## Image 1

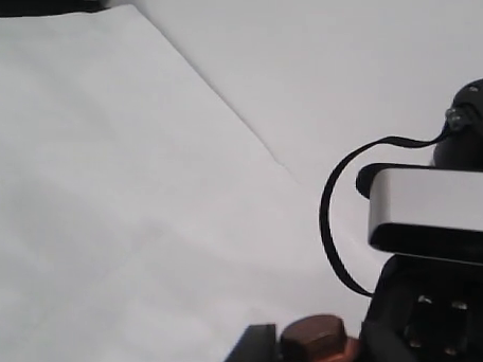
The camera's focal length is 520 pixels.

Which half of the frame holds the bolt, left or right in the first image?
Right.
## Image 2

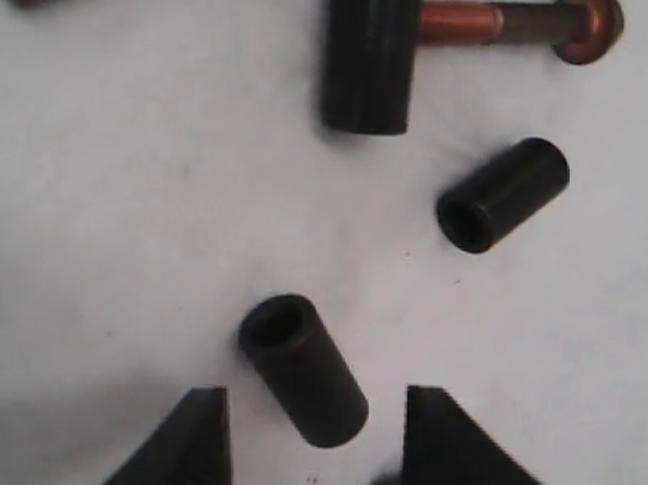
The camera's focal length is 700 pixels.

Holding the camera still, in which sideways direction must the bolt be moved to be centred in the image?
Left.
